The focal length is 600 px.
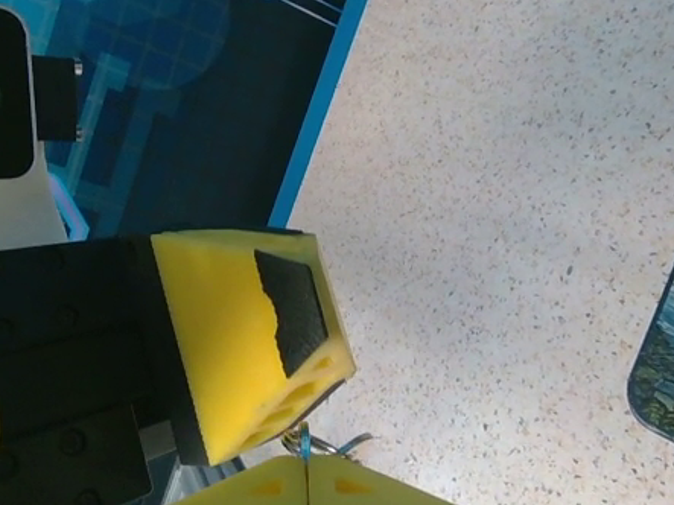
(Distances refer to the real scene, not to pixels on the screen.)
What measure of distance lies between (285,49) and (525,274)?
473 mm

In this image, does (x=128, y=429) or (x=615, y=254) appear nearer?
(x=128, y=429)

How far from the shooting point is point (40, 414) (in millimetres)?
136

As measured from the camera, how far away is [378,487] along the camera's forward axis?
7.8 centimetres

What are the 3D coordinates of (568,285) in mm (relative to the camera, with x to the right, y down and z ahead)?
(129, 18, 341)

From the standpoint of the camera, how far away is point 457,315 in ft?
1.347

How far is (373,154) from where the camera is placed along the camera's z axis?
0.565m

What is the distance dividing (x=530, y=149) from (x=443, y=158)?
3.41 inches

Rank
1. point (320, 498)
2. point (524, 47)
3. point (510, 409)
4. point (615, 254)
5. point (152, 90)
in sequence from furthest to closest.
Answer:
point (152, 90), point (524, 47), point (510, 409), point (615, 254), point (320, 498)

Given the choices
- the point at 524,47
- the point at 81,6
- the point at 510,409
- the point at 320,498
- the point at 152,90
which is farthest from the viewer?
the point at 152,90

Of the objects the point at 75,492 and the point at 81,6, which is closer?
the point at 75,492

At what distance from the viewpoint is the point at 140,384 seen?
0.507 ft

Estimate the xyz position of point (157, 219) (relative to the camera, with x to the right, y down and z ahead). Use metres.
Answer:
(-0.215, -0.039, 0.702)

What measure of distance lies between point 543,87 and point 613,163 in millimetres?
88

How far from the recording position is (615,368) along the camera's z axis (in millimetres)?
304

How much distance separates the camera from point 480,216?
41.9 centimetres

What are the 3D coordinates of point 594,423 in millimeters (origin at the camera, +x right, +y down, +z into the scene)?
(129, 86, 305)

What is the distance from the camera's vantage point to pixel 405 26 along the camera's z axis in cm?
58.1

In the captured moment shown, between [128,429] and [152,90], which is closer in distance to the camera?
[128,429]

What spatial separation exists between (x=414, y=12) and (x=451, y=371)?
35.3 centimetres

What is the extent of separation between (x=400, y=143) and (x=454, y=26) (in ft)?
0.346

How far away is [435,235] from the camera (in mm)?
454

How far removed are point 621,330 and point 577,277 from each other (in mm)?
42
